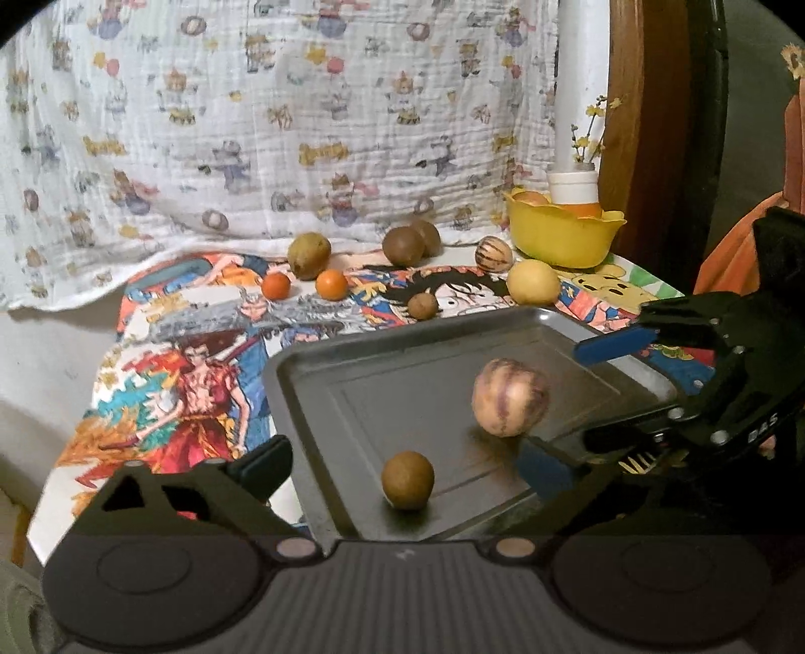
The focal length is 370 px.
In a left-right flipped copy of this picture, which side would the small brown fruit at pixel [407, 480] be on relative to the yellow fruit at pixel [533, 281], left or right? Answer: right
With x counting up from the image's left edge, would assigning the small brown fruit at pixel [407, 480]'s x to the yellow fruit at pixel [533, 281] by mistake give an x that is too large or too small? Answer: too small
When the yellow bowl at pixel [561, 236] is dragged toward the photo's centre, which side of it trails, left or right? Answer: right
If the small brown fruit at pixel [407, 480] and the yellow fruit at pixel [533, 281] were each laid flat in a case, which would need the longer case, the small brown fruit at pixel [407, 480] or the yellow fruit at pixel [533, 281]? Answer: the yellow fruit
Two boxes are each made to snugly fit one item, the small brown fruit at pixel [407, 480] or the yellow fruit at pixel [533, 281]. Which box is made for the small brown fruit at pixel [407, 480], the smaller box or the bigger box? Answer: the smaller box
